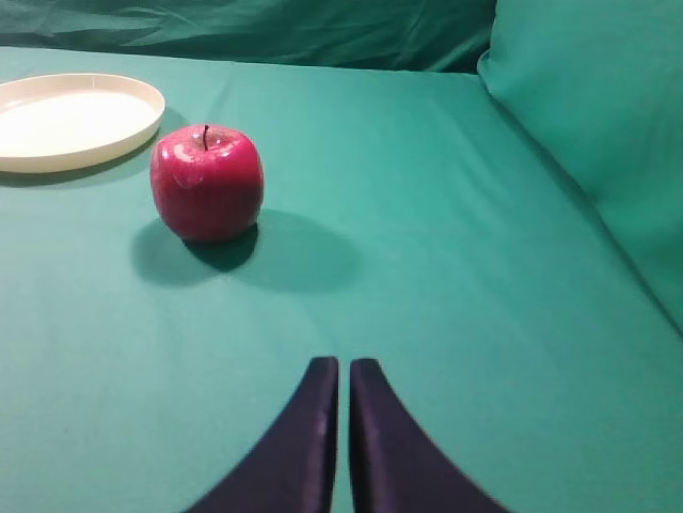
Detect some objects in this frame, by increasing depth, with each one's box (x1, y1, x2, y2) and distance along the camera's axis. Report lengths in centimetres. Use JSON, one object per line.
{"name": "red apple", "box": [150, 125, 264, 243], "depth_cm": 32.9}
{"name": "white plate", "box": [0, 74, 165, 173], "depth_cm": 50.1}

